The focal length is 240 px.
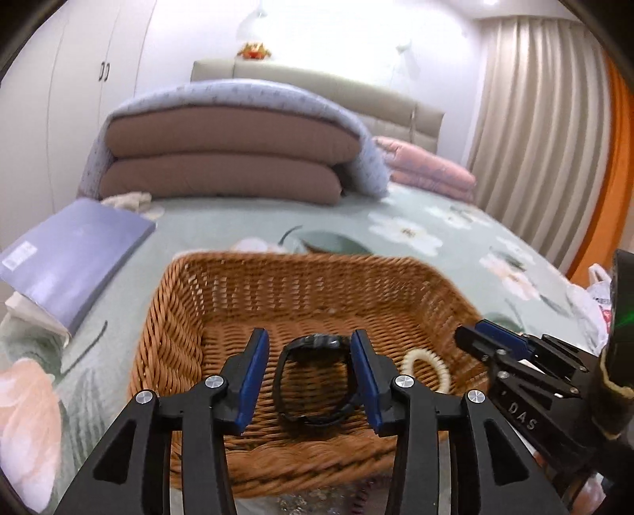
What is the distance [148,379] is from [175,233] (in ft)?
1.041

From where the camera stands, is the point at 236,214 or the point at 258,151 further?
the point at 258,151

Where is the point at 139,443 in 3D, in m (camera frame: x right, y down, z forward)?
(-0.047, 0.047, 0.041)

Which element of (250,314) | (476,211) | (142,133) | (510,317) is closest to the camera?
(250,314)

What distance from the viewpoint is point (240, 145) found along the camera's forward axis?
0.480 metres

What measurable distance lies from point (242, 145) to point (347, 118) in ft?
0.876

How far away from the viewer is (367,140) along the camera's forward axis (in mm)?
571

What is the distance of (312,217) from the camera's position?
20.02 inches

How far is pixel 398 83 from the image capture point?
4.703ft

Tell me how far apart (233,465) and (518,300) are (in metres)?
0.562

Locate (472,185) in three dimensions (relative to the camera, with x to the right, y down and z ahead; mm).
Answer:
(987, -521, 1200)

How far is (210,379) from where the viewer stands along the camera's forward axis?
0.074 metres

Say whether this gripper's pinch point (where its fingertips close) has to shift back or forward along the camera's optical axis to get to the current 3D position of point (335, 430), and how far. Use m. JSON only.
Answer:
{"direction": "forward", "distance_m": 0.023}

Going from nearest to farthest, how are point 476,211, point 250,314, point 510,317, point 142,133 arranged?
point 250,314
point 510,317
point 142,133
point 476,211

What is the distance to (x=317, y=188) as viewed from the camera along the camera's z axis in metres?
0.570

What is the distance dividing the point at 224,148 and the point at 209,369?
1.564 feet

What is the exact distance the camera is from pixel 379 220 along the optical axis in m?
0.579

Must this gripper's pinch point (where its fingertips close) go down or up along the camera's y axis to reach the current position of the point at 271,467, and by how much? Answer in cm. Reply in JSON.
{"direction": "down", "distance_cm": 5.4}

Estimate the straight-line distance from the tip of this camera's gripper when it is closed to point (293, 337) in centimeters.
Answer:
9.4

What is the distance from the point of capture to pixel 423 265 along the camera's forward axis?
0.889ft

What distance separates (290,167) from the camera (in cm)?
53.8

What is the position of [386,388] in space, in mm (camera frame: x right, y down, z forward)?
(25, 40, 73)

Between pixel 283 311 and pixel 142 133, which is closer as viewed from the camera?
pixel 283 311

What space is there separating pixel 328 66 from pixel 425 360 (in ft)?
6.319

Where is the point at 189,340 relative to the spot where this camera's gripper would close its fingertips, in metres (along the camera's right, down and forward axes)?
(-0.098, 0.021, 0.041)

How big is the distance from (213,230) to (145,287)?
17.3cm

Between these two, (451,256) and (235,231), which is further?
(451,256)
